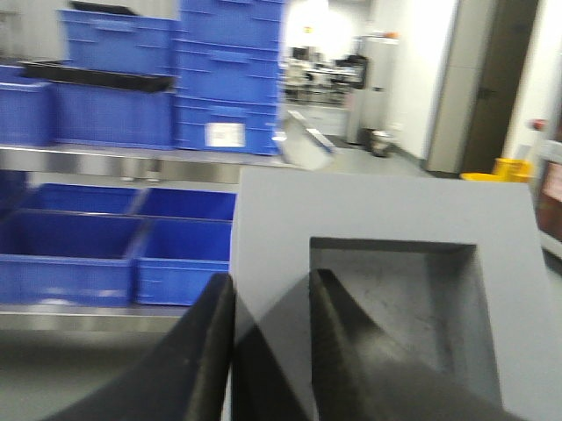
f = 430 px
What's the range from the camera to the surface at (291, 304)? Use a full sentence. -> Seen from the camera, the surface at (291, 304) lies at a depth of 0.11 m.
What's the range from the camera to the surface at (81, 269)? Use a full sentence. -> Seen from the camera, the surface at (81, 269) lies at a depth of 1.29 m.
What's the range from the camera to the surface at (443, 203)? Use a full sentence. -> Seen from the camera, the surface at (443, 203) lies at a depth of 0.13 m.
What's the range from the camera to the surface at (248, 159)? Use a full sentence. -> Seen from the camera, the surface at (248, 159) lies at a depth of 1.22 m.
